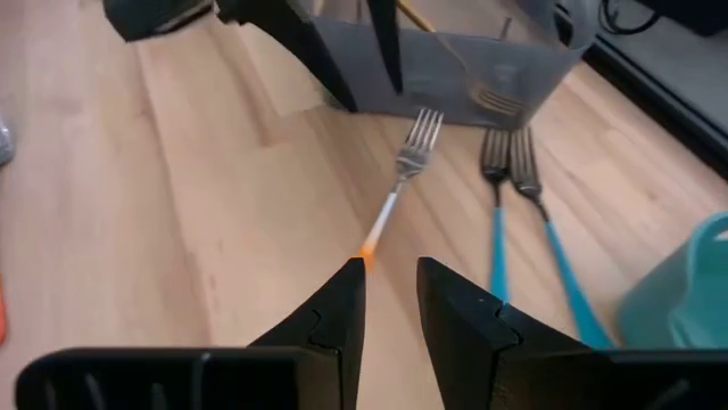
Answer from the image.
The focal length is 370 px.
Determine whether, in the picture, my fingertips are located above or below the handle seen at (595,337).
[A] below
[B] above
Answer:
[B] above
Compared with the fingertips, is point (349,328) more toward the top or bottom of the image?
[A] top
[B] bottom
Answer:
[B] bottom
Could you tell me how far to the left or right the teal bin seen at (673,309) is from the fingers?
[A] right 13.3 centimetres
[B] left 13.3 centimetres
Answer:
[A] right 13.3 centimetres
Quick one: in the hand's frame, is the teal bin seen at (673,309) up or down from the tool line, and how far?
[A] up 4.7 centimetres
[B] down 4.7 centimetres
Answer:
[B] down 4.7 centimetres
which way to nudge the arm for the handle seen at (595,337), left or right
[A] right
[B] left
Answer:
[A] right
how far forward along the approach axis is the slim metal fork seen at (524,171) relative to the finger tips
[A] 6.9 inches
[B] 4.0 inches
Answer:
[A] 6.9 inches
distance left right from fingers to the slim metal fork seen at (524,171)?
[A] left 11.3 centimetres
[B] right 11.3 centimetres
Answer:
[B] right 11.3 centimetres
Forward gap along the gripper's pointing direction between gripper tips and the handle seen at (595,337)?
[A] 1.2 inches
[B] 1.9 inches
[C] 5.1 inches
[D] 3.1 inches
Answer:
[D] 3.1 inches
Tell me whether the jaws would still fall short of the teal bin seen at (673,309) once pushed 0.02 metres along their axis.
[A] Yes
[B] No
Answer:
[A] Yes
